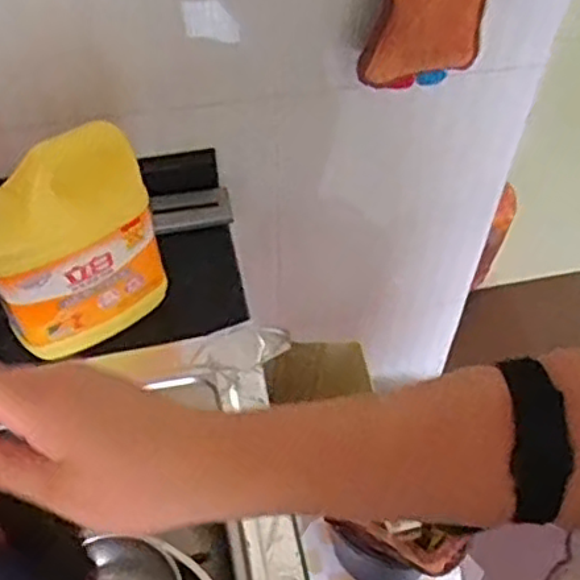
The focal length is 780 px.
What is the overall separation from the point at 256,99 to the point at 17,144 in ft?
0.841

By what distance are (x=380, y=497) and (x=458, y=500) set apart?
0.036 metres

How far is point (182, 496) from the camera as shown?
33.5 cm

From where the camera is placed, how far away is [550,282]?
1785mm

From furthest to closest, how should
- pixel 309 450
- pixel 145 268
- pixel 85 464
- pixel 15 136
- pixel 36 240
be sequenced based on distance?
pixel 15 136
pixel 145 268
pixel 36 240
pixel 309 450
pixel 85 464

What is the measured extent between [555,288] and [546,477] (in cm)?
150.9

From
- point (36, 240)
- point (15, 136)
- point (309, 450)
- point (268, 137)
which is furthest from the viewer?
point (268, 137)

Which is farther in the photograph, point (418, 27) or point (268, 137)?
point (268, 137)

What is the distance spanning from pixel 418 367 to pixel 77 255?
82.5cm

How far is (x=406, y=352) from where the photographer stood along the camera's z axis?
134.2 centimetres

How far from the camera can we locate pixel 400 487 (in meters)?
0.352

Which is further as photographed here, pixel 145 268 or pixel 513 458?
pixel 145 268

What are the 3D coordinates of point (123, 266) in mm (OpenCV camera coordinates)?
(-149, -19, 708)

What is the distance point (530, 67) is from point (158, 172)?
432 mm

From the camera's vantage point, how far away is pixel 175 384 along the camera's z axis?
742 millimetres

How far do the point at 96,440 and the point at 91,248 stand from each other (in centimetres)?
37.4

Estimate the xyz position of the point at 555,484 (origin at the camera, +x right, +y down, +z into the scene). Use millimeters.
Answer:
(125, 92, 356)

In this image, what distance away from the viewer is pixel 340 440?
35.3 cm

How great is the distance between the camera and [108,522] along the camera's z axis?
1.062ft

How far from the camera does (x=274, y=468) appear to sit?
34.9cm

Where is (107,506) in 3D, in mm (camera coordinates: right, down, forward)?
(-76, 90, 322)

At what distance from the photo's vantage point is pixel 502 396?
1.175 feet

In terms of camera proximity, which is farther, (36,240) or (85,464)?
(36,240)
